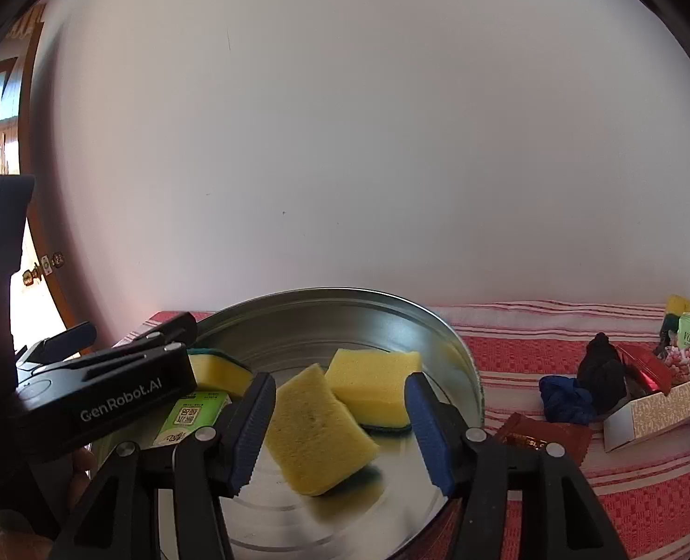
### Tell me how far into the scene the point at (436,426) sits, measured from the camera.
I'd estimate 78 mm.

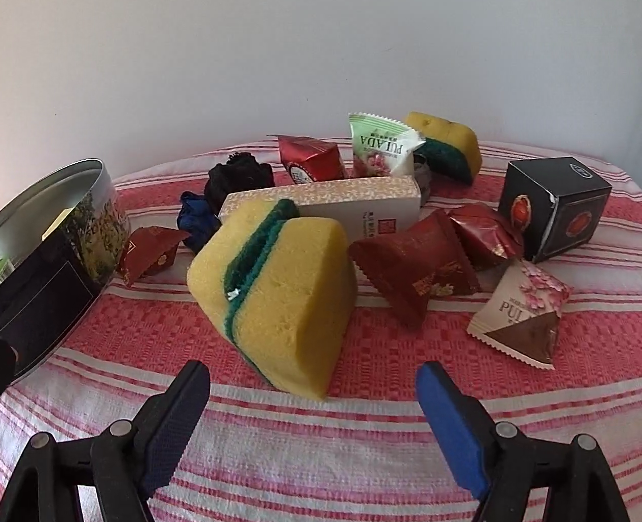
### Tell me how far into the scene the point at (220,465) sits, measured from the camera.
I'd estimate 111 mm.

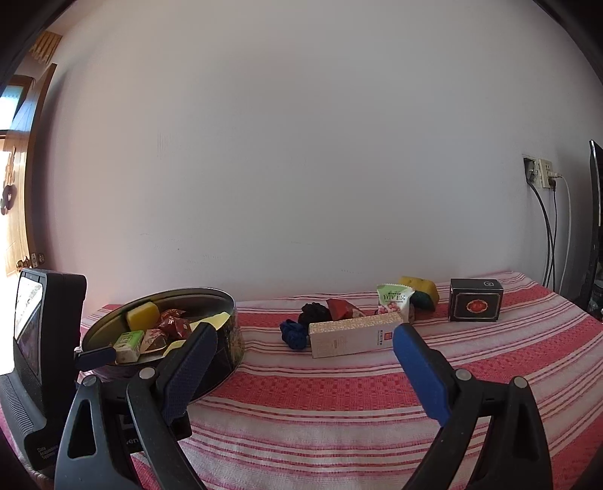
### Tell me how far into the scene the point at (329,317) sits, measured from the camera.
I'd estimate 307 mm.

